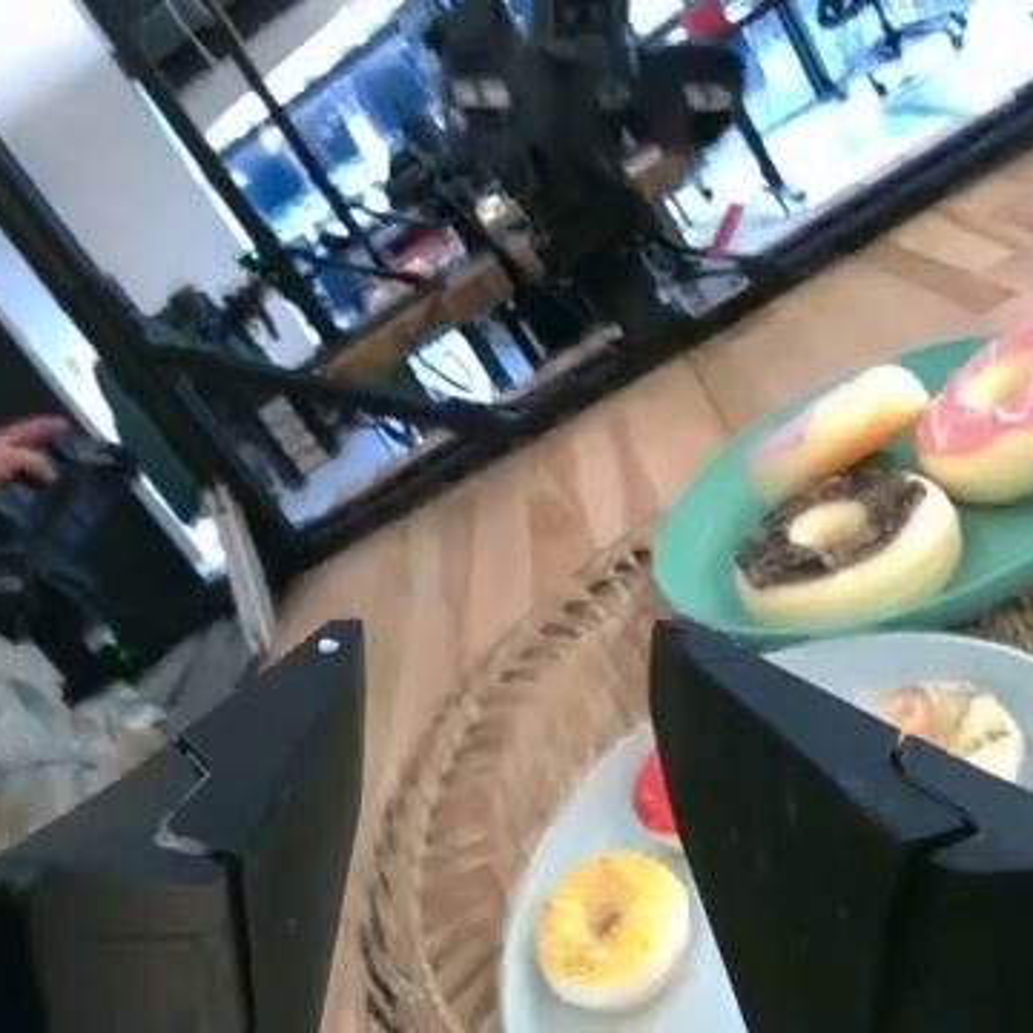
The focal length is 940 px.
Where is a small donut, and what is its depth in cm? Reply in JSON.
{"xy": [873, 406], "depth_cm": 37.3}
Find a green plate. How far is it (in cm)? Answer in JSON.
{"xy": [1031, 535], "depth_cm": 32.5}
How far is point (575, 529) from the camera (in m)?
0.585
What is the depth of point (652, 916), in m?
0.274
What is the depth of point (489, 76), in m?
0.558
